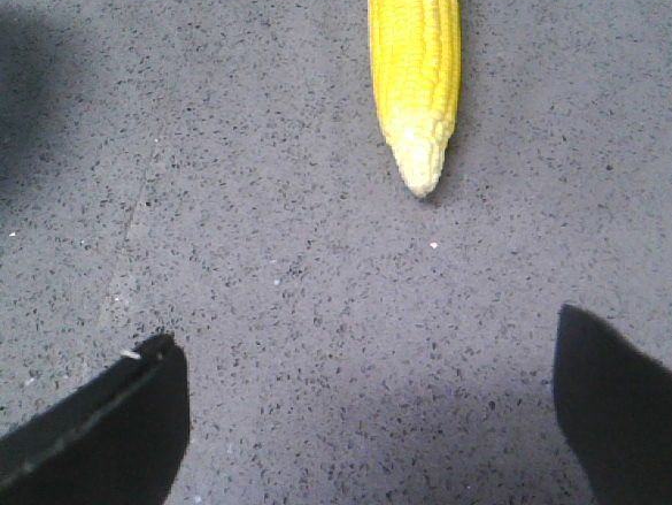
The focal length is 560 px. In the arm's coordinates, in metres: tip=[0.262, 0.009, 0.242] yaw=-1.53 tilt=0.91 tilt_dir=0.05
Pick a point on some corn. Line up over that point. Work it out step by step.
Corn: at (415, 4)
Going straight down, the gripper lands at: (384, 465)
Error right in the picture: about 0.023 m
Error up in the picture: about 0.208 m
Picture right, in the arm's axes = (cos(yaw), sin(yaw)) = (cos(-1.53), sin(-1.53)) = (0.041, -0.999)
Picture up, in the arm's axes = (-sin(yaw), cos(yaw)) = (0.999, 0.041)
Move = error right * picture right + error up * picture up = 0.023 * (0.041, -0.999) + 0.208 * (0.999, 0.041) = (0.209, -0.014) m
Goal = tip + move = (0.262, 0.009) + (0.209, -0.014) = (0.471, -0.005) m
Length of the move = sqrt(0.209^2 + (-0.014)^2) = 0.209 m
Lined up already (within 0.02 m)? 0.209 >= 0.02, so no
